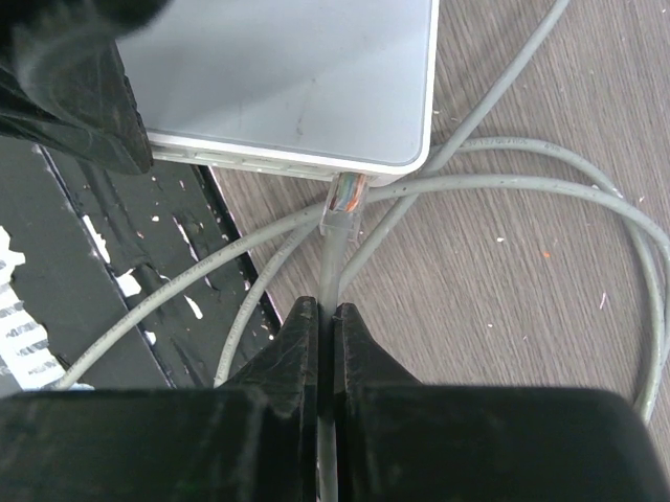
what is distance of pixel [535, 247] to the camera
0.251m

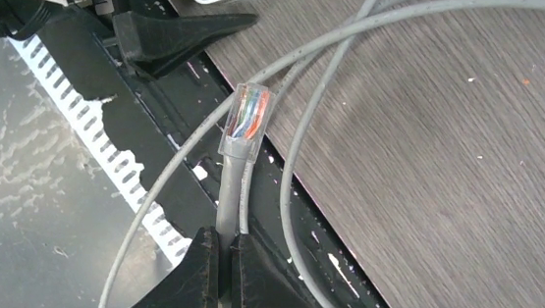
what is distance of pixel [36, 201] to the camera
0.373m

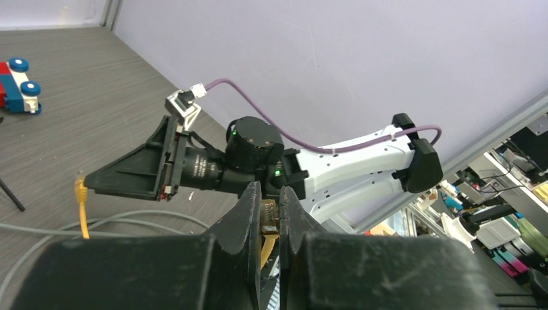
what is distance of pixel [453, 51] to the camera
0.621m

